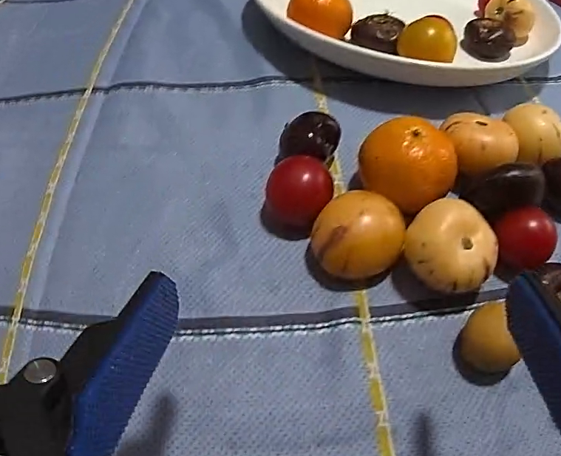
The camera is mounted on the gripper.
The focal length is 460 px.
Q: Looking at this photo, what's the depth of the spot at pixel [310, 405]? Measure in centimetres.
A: Approximately 16.4 centimeters
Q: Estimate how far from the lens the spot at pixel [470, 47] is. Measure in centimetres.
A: Approximately 29.5 centimeters
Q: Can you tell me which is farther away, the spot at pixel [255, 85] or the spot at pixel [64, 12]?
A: The spot at pixel [64, 12]
